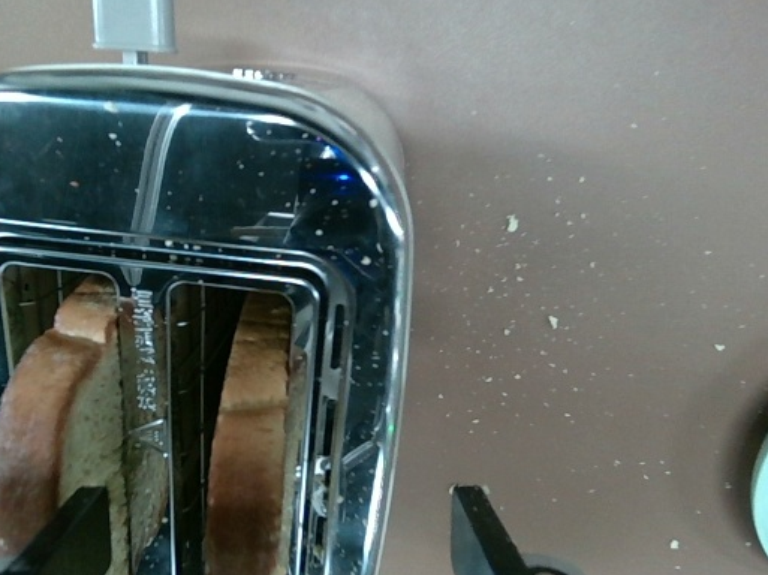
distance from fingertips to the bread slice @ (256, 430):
3 centimeters.
